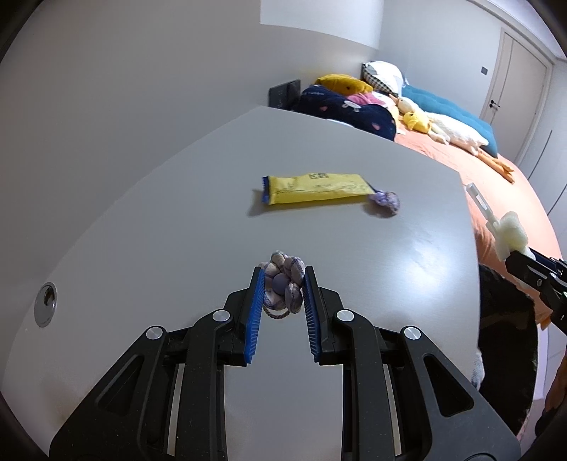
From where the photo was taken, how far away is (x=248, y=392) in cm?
12.6

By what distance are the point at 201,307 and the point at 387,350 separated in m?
0.155

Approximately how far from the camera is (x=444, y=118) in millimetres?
1150

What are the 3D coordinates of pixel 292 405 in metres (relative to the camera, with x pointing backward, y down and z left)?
(-0.120, 0.133, -0.006)

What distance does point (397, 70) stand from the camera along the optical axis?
141.0 centimetres

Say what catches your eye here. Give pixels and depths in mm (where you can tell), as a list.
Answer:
- grey-purple fabric flower tie (286,283)
- purple hair tie (385,202)
- grey table (177,229): 224 mm
- round metal grommet (45,305)
- yellow wrapper (315,188): 247 mm

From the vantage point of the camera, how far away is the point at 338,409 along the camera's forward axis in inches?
4.61

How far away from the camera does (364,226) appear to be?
23.8 centimetres

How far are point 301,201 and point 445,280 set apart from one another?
0.639ft

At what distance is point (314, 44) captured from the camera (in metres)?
0.554

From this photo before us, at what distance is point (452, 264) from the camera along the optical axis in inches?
8.04

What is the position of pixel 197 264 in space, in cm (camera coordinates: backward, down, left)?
(-19.8, 3.8, 8.4)

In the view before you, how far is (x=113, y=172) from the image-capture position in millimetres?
232

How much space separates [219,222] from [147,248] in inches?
3.51

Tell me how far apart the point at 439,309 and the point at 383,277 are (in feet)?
0.245

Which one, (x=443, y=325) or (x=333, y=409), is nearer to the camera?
(x=333, y=409)

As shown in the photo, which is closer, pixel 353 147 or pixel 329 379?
pixel 329 379

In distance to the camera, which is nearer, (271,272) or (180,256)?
(271,272)
